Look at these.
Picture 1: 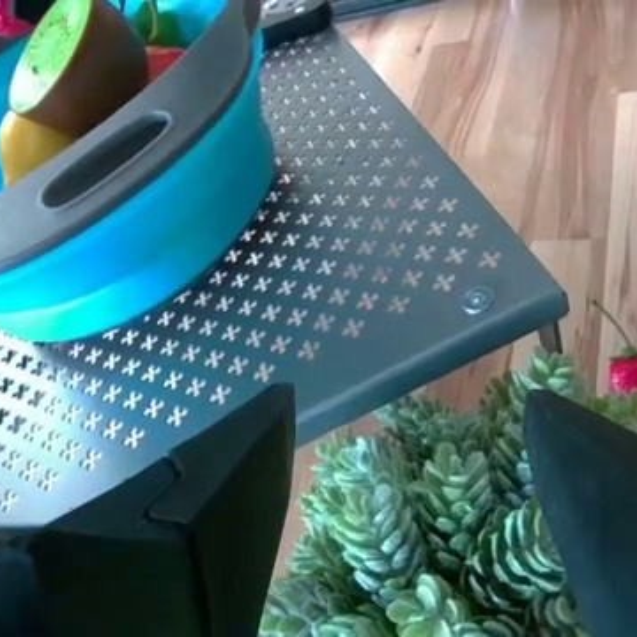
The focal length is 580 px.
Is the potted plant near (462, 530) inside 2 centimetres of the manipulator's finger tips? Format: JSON {"answer": false}
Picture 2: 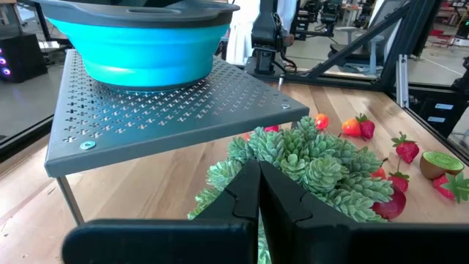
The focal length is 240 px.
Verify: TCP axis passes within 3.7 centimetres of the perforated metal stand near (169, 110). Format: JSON {"answer": false}
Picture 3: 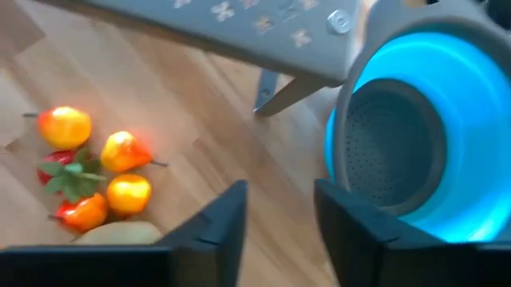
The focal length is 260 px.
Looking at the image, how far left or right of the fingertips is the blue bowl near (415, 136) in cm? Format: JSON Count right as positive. {"right_cm": 15.1}
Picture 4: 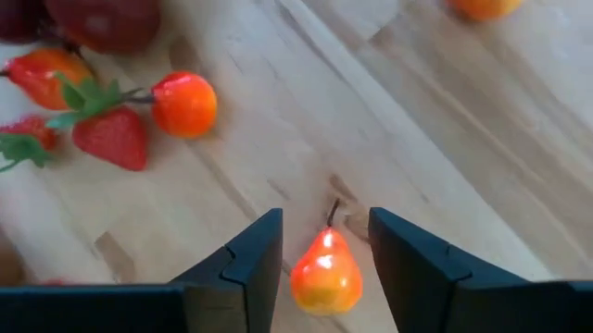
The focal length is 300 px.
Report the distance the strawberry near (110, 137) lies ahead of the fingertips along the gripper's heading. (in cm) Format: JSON {"answer_cm": 4.1}
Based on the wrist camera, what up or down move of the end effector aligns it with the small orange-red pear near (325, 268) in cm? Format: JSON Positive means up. {"up_cm": -2.8}
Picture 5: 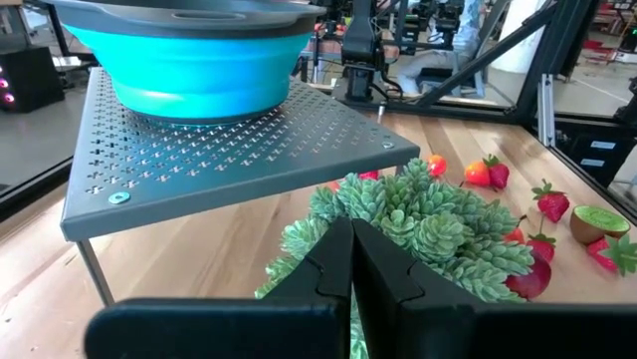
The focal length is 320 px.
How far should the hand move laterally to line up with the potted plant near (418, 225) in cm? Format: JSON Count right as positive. {"right_cm": 4.0}
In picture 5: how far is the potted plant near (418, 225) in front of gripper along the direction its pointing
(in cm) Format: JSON {"answer_cm": 5.0}
